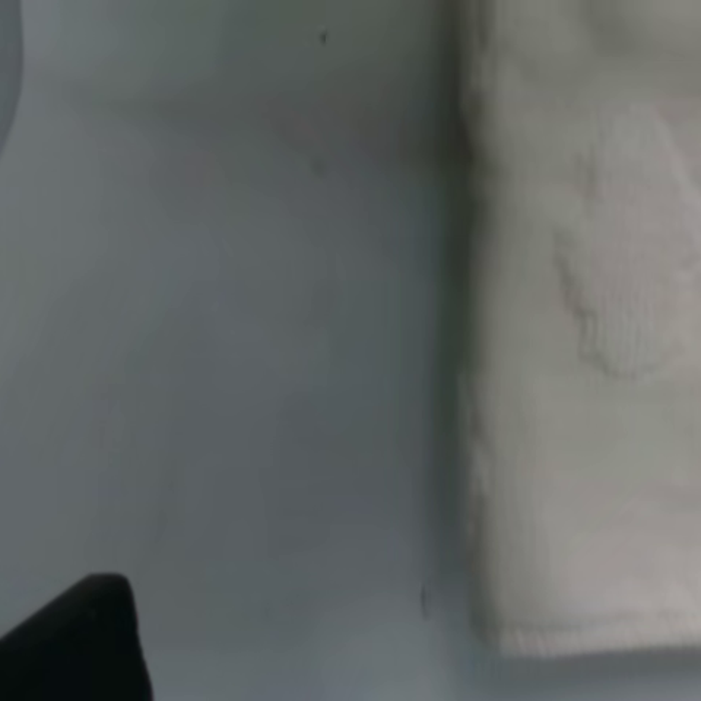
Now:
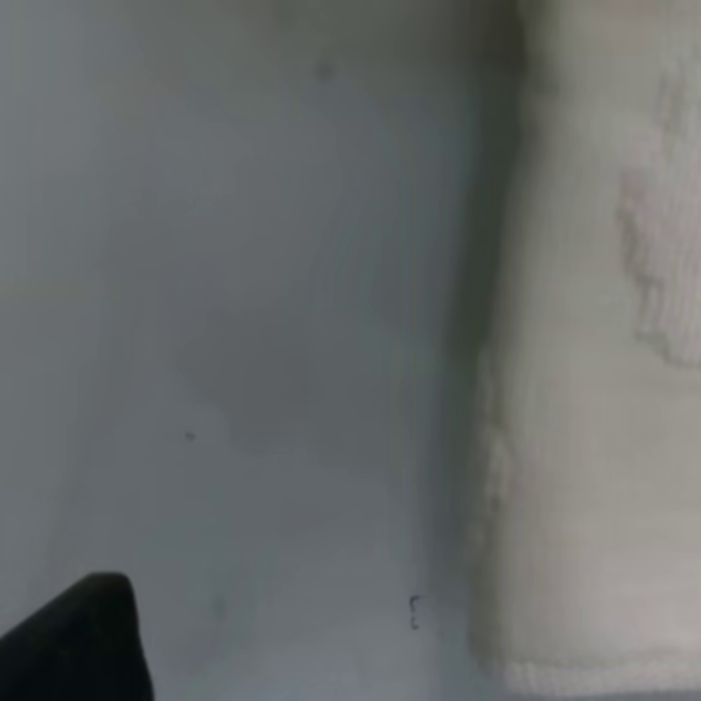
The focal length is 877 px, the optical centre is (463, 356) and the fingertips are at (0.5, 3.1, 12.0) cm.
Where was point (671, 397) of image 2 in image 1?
[611, 403]
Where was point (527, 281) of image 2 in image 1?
[491, 318]
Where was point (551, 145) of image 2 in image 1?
[497, 214]
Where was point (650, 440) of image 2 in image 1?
[598, 439]
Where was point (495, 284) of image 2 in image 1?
[467, 323]
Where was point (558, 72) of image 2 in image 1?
[498, 159]
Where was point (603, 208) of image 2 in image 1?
[543, 259]
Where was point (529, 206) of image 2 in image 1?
[486, 262]
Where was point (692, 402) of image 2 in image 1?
[629, 406]
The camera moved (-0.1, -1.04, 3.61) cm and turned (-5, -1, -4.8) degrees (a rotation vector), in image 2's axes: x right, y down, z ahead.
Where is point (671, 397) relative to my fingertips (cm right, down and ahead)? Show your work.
Same point in image 1: (611, 403)
Lens distortion: small
Without the rotation = (611, 403) rotated by (5, 1, 4.8) degrees = (625, 339)
Shift in y = 339 - 397 = -58 px
Pixels from centre = 339 - 356 = -17 px
Depth = (focal length * move down - pixels from centre * move ahead) / shift = (877 * (-1.04) - (-17) * 3.61) / (-58) = (-912.08 - (-61.37)) / (-58) = -850.71 / (-58) = 14.7 cm
Right of the camera = (x - centre x) * depth / focal length = (671 - 463) * 14.7 / 877 = 3.5 cm
Down from the camera = (y - centre y) * depth / focal length = (397 - 356) * 14.7 / 877 = 0.7 cm
Offset = (right, down, depth) - fingertips = (3.5, 0.7, 14.7) - (0.5, 3.1, 12.0) = (3.0, -2.4, 2.7) cm
Would the fingertips close on that exact spot? no
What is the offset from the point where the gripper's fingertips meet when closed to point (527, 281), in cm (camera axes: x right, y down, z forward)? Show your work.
Same point in image 1: (491, 318)
Lens distortion: small
Without the rotation = (491, 318) rotated by (5, 1, 4.8) degrees = (513, 244)
Shift in y = 244 - 281 = -37 px
Pixels from centre = 244 - 356 = -112 px
Depth = (focal length * move down - pixels from centre * move ahead) / shift = (877 * (-1.04) - (-112) * 3.61) / (-37) = (-912.08 - (-404.32)) / (-37) = -507.76 / (-37) = 13.7 cm
Right of the camera = (x - centre x) * depth / focal length = (527 - 463) * 13.7 / 877 = 1.0 cm
Down from the camera = (y - centre y) * depth / focal length = (281 - 356) * 13.7 / 877 = -1.2 cm
Offset = (right, down, depth) - fingertips = (1.0, -1.2, 13.7) - (0.5, 3.1, 12.0) = (0.5, -4.3, 1.7) cm
Would the fingertips close on that exact spot? no
